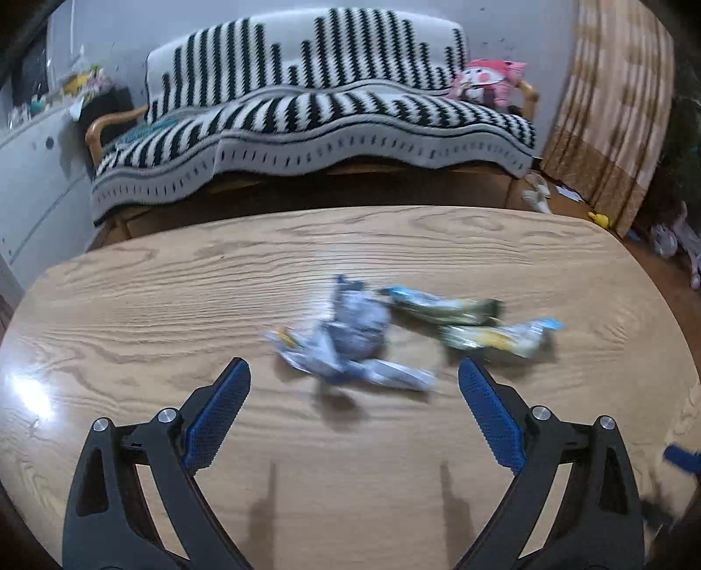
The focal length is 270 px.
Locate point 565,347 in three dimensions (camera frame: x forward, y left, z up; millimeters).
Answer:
(181, -193, -57)

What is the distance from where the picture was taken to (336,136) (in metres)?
0.663

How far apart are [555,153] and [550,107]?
36.4 cm

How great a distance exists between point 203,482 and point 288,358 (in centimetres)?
11.0

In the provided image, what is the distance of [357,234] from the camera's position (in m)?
0.280

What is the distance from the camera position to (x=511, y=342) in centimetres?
16.8

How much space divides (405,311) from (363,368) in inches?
2.81

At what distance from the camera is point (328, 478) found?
130 mm

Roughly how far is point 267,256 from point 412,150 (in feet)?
2.117

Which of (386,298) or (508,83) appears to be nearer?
(386,298)

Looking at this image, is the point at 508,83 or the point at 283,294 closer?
the point at 283,294

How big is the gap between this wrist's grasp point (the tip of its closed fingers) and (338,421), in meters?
0.058

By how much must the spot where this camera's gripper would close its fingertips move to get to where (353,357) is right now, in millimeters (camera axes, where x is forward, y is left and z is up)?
(26, -2, -8)

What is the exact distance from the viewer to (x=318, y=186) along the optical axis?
855 mm

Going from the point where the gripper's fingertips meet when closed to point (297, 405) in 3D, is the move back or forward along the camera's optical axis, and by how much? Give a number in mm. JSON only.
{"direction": "forward", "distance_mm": 32}

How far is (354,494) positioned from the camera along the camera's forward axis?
12.3 centimetres

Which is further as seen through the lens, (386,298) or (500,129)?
(500,129)

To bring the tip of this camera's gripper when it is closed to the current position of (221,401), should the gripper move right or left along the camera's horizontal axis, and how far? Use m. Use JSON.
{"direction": "left", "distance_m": 0.047}

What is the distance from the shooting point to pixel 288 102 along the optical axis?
2.209ft

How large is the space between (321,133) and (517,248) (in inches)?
23.57

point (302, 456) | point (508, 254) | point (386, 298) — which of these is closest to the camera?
point (302, 456)

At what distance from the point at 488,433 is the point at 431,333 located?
0.407 feet

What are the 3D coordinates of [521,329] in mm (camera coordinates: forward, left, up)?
(180, -134, -36)

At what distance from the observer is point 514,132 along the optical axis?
69.8cm

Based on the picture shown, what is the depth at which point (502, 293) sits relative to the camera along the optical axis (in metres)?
0.226

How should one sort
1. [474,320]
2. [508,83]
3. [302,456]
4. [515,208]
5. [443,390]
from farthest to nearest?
[515,208]
[508,83]
[474,320]
[443,390]
[302,456]

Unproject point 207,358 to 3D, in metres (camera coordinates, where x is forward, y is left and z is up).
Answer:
(0.183, 0.112, -0.058)
